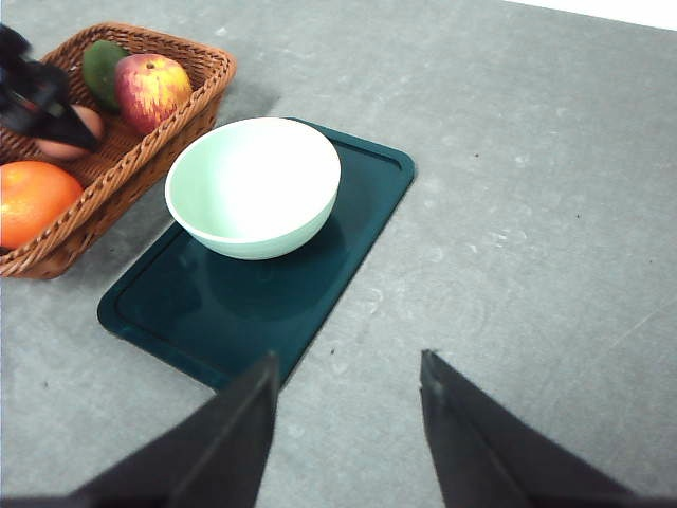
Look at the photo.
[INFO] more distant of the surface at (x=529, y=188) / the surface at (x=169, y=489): surface at (x=529, y=188)
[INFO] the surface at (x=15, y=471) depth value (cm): 30.6
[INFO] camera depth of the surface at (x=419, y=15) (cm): 60.8
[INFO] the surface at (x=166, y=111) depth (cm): 43.4
